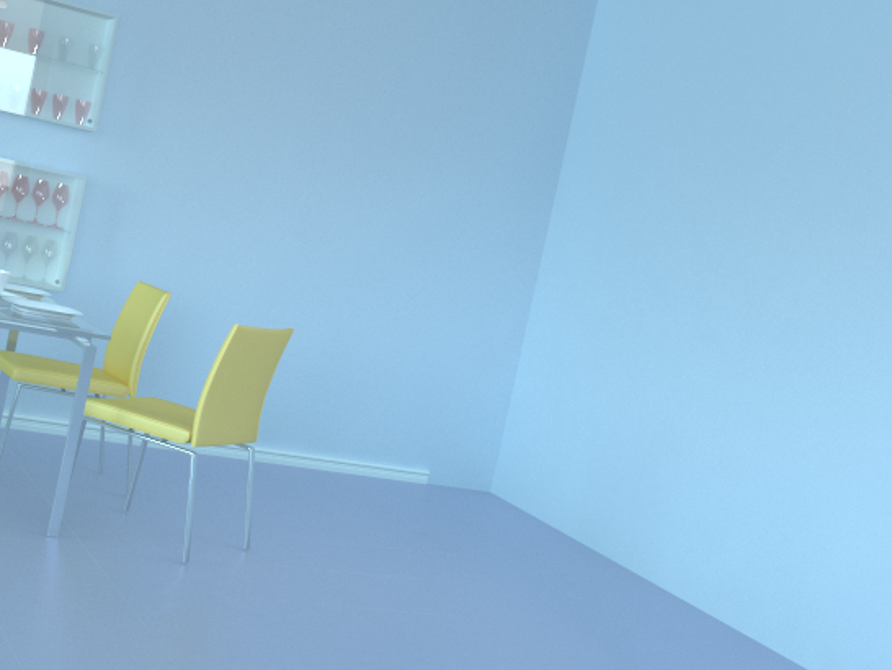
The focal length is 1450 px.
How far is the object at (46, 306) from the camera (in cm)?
435.3
